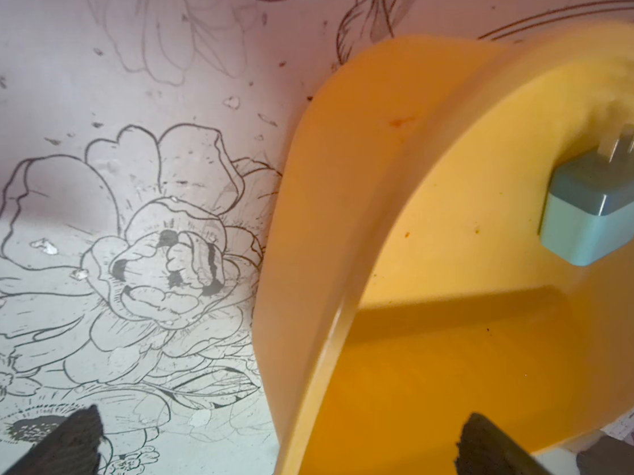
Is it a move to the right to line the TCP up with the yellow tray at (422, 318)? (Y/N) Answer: Y
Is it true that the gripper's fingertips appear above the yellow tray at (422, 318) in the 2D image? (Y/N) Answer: N
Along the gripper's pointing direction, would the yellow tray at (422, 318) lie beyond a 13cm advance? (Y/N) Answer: N
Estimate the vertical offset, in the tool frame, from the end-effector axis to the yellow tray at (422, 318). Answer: 5.1cm down
